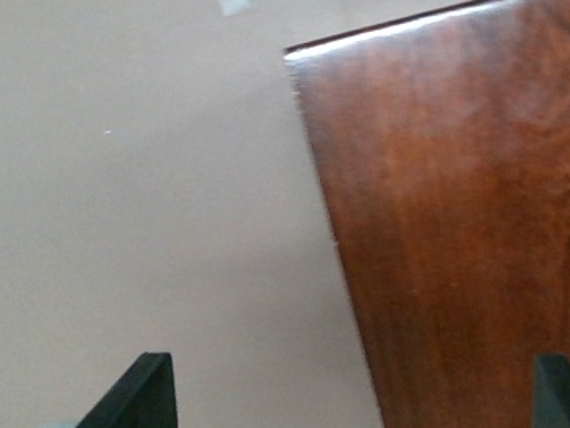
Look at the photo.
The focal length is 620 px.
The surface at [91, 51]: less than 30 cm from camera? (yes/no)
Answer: no
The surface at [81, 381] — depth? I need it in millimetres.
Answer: Approximately 623 mm.
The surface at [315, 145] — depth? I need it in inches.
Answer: I'd say 13.3 in.
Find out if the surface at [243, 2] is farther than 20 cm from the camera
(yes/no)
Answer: yes
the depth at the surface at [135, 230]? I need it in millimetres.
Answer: Somewhere near 584 mm.
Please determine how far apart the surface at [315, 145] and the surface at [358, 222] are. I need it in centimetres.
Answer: Around 5.0 cm, point to point.
